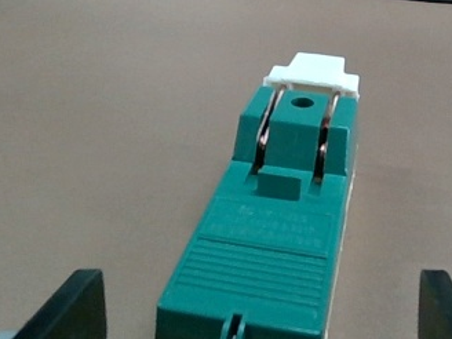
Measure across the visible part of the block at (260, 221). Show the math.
Real span ≈ 4.4 cm
Endpoints: (204, 212), (342, 235)
Span in the image = √((342 - 204)² + (235 - 212)²) = 140 px
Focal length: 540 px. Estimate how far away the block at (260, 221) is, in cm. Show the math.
Depth = focal length · real span / span in the image = 540 · 4.4 / 140 = 17.0 cm
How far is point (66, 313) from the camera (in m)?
0.128
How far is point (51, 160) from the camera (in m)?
0.242
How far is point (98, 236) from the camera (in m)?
0.199
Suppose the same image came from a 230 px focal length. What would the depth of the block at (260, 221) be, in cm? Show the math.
Depth = focal length · real span / span in the image = 230 · 4.4 / 140 = 7.2 cm
